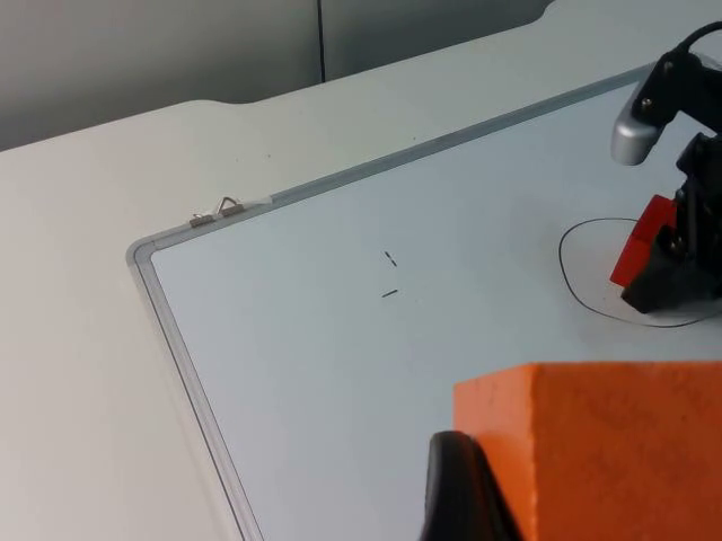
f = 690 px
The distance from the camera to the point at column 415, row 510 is 41.2 centimetres.
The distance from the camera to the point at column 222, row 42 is 70.5 centimetres.
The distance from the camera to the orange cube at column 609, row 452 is 9.0 centimetres.
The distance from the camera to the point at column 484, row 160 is 61.2 centimetres.
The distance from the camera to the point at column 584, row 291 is 51.5 centimetres.
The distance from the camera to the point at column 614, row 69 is 71.2 centimetres.
